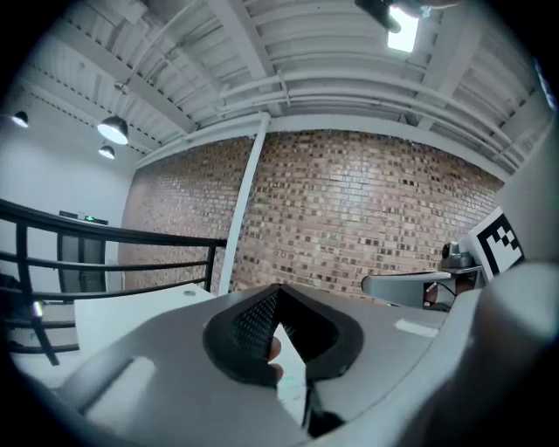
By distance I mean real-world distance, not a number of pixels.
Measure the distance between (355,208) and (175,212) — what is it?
2436 millimetres

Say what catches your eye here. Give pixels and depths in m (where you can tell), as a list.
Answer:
- brick wall [367, 210]: 1.025 m
- ribbed ceiling [263, 53]

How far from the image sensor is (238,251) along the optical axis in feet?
4.351

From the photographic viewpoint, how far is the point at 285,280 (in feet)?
3.725

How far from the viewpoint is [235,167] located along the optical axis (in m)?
1.540

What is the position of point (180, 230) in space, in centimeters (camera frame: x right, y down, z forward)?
(-145.0, 12.7, 168.3)

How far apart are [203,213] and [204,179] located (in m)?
0.513

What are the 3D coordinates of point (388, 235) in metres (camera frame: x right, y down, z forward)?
(0.931, 0.118, 0.935)

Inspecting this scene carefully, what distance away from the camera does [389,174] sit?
3.274 ft

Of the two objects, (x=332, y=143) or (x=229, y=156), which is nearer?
(x=332, y=143)

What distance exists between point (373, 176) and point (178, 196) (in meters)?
2.632

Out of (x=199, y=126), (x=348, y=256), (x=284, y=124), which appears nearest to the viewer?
(x=348, y=256)

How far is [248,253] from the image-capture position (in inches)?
50.79

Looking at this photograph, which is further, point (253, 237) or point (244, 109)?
point (244, 109)

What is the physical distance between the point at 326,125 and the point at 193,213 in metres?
2.014

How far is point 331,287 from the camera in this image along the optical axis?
100.7 centimetres

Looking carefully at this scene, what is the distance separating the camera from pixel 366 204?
103.5cm

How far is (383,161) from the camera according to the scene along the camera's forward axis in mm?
1027
